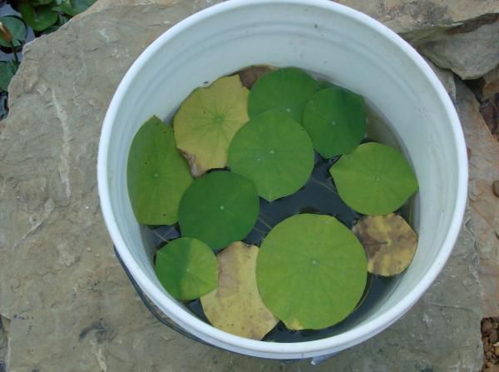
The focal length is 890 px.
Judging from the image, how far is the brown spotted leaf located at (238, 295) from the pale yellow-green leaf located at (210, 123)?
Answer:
6.6 inches
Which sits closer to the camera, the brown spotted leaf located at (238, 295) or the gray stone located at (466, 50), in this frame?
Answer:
the brown spotted leaf
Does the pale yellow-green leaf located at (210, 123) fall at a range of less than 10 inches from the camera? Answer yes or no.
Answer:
no
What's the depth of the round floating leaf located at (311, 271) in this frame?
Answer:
31.1 inches
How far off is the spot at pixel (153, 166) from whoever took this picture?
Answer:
31.8 inches
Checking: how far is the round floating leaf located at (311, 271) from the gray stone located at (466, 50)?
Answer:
12.9 inches
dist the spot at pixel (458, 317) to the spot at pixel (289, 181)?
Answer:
8.5 inches
